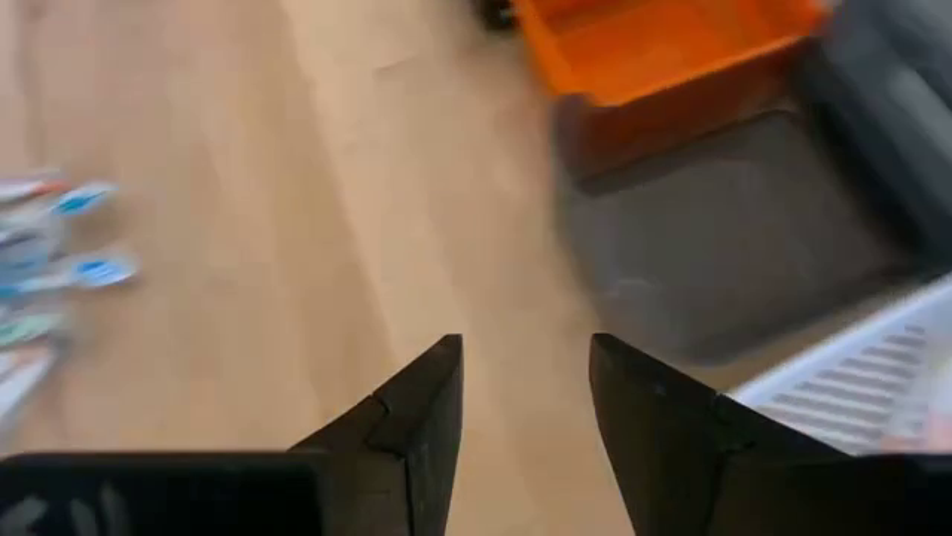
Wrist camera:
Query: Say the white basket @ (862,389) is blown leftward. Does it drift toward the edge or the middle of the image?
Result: The middle.
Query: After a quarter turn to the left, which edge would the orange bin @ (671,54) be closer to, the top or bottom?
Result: Top.
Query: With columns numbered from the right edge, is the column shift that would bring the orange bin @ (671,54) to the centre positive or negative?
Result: Positive.
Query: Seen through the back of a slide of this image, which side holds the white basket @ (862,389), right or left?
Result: Left.
